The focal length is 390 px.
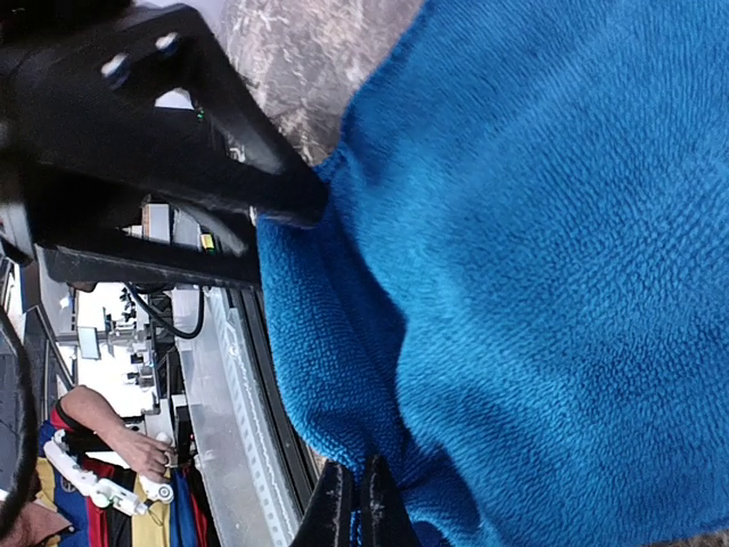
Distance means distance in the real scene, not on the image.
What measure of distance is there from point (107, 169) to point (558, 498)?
0.114 meters

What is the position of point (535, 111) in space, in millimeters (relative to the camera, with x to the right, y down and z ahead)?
(35, -31, 65)

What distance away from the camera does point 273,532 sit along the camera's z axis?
0.778 feet

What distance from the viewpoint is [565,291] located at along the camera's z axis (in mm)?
60

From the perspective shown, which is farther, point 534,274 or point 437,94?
point 437,94

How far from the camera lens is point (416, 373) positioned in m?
0.087

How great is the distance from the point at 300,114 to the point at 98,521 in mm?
946

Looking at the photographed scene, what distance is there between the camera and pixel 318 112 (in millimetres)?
162

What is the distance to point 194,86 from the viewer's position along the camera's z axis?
0.102m

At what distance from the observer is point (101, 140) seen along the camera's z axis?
6.8cm

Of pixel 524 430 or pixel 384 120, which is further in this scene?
pixel 384 120

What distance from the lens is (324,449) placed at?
85 millimetres

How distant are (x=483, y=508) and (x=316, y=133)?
0.152m

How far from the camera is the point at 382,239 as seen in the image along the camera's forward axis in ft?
0.340

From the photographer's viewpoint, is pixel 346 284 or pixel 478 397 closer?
pixel 478 397

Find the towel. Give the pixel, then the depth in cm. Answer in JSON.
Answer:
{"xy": [547, 285], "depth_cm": 6.3}

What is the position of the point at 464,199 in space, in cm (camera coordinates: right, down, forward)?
(2.3, -1.6, 7.9)

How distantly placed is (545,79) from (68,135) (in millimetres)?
98
